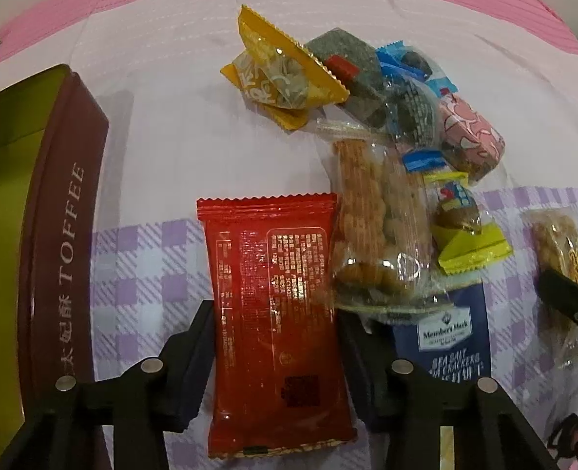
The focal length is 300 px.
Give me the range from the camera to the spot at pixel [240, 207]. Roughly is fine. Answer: 11 cm.
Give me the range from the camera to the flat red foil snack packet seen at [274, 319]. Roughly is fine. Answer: 10 cm.
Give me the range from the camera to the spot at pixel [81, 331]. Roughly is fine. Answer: 11 cm.
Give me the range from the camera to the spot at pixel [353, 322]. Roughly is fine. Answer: 10 cm.
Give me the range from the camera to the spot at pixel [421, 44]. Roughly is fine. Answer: 19 cm.
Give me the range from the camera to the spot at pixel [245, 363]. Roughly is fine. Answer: 10 cm.
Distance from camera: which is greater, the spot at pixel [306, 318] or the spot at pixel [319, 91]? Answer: The spot at pixel [319, 91].
